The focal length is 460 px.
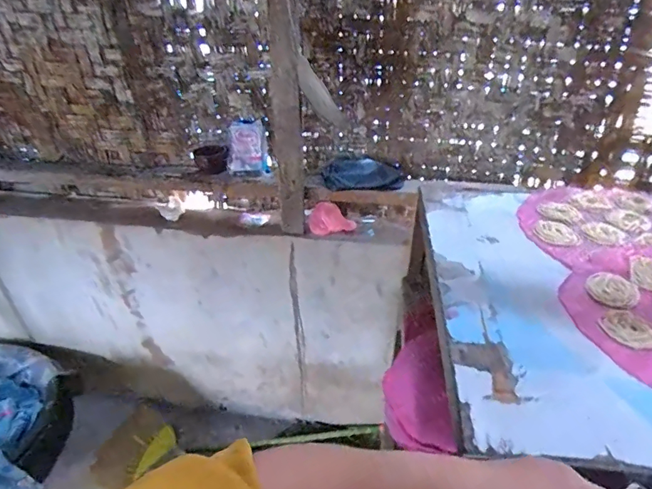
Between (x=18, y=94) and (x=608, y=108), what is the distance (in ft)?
4.95

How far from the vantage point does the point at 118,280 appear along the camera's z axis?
1.37m

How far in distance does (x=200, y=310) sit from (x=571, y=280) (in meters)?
1.06

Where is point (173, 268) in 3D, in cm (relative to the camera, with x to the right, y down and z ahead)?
(-44.6, 7.1, 133.2)

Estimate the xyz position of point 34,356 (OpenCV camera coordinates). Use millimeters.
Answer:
(-986, 379, 1536)

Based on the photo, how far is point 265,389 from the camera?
1.52 metres

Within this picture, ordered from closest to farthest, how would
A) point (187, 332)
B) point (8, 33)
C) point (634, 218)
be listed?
point (634, 218) → point (8, 33) → point (187, 332)

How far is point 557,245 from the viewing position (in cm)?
77.2

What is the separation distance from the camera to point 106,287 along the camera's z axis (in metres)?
1.39

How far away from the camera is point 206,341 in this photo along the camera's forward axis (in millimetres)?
1480

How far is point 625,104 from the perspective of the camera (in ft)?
3.48

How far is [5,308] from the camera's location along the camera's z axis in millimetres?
1488

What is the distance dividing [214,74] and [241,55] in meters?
0.09

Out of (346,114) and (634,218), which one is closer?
(634,218)

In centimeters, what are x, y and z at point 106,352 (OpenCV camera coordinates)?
(-74.5, 36.7, 154.1)

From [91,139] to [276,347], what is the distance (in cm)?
81.6

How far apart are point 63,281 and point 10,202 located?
0.28m

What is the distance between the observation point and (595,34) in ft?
3.30

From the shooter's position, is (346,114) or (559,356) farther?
(346,114)

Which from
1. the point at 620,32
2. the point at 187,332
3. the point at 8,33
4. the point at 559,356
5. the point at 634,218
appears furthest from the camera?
the point at 187,332

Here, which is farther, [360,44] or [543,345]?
[360,44]

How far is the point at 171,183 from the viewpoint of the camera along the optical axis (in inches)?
48.88

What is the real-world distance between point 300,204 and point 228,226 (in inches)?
8.38
